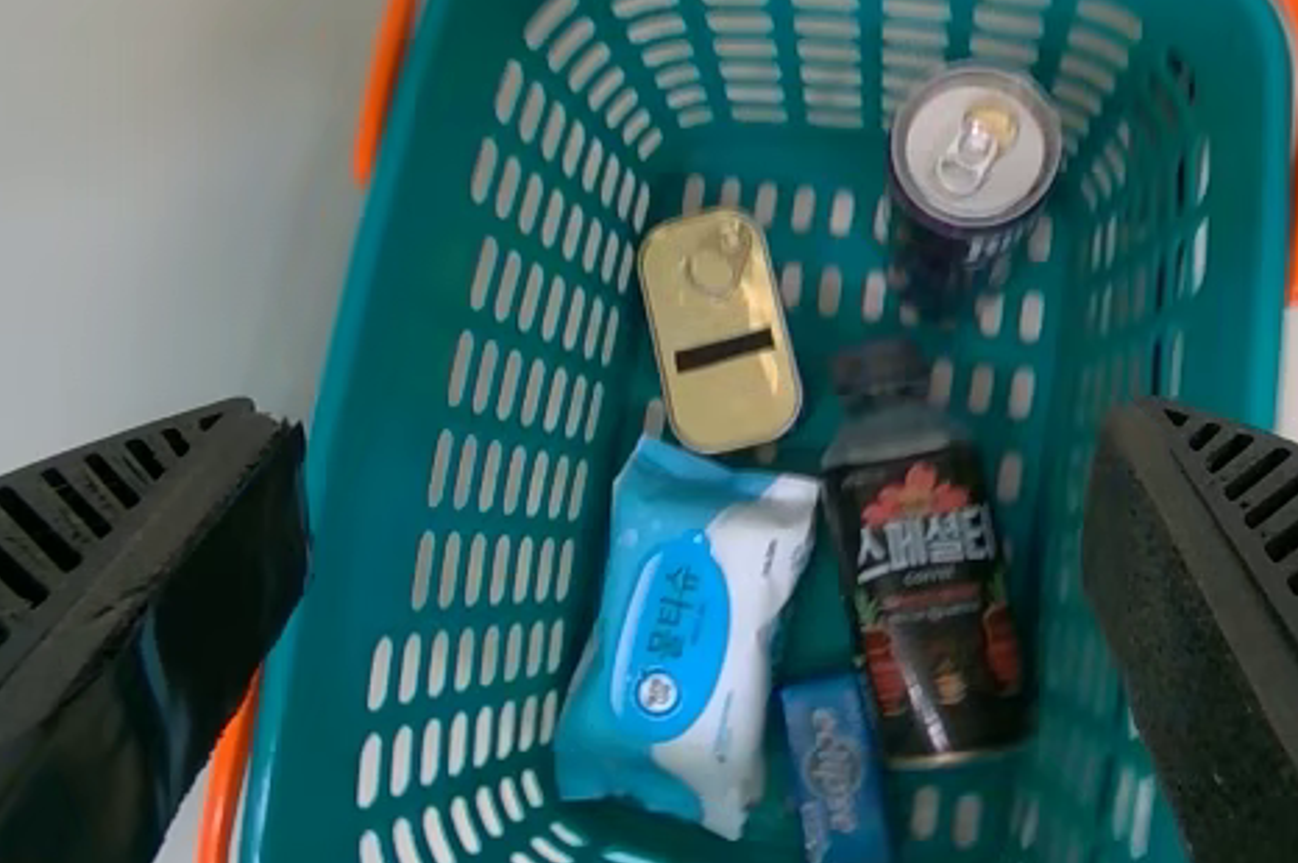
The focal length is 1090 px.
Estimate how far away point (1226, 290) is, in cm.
30.5
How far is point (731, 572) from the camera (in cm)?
43.4
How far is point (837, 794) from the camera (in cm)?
44.0
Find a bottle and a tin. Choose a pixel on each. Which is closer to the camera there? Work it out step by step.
Bottle: pixel (926, 574), depth ≈ 41.0 cm
Tin: pixel (720, 332), depth ≈ 45.7 cm
Compare the depths: 41.0 < 45.7
Closer to the camera: bottle
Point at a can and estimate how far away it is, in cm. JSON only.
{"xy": [973, 151], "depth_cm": 35.1}
